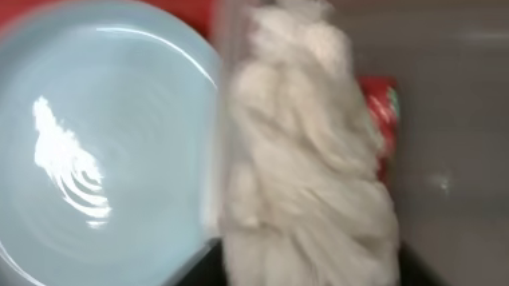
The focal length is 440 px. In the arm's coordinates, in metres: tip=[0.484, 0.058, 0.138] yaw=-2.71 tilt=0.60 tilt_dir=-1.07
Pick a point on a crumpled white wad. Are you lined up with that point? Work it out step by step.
Crumpled white wad: at (311, 193)
Spot straight below the gripper: (305, 258)
Gap right in the image ≈ 0.001 m
Gap up in the image ≈ 0.015 m
Image right, in the arm's axes = (cos(yaw), sin(yaw)) = (cos(-2.71), sin(-2.71)) = (-0.908, -0.418)
Image up, in the arm's axes = (-sin(yaw), cos(yaw)) = (0.418, -0.908)
Move = gap right · image right + gap up · image up = 0.001 · (-0.908, -0.418) + 0.015 · (0.418, -0.908) = (0.005, -0.014) m
Target = tip + move = (0.484, 0.058) + (0.005, -0.014) = (0.489, 0.044) m
Distance to move = √(0.005² + (-0.014)²) = 0.015 m
Lined up (within 0.02 m)? 0.015 < 0.02, so yes
